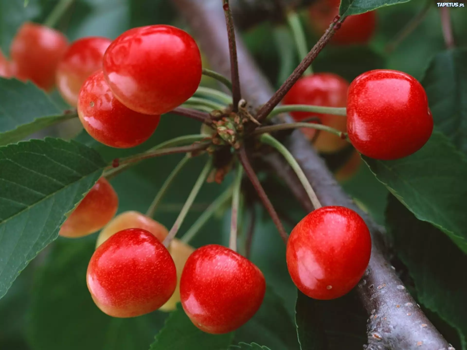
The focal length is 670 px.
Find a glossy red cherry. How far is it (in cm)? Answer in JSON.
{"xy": [153, 68], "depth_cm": 14.6}
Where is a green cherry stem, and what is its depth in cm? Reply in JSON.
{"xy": [299, 125], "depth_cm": 17.8}
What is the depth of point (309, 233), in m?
0.150
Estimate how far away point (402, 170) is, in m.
0.177
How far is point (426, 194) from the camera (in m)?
0.177
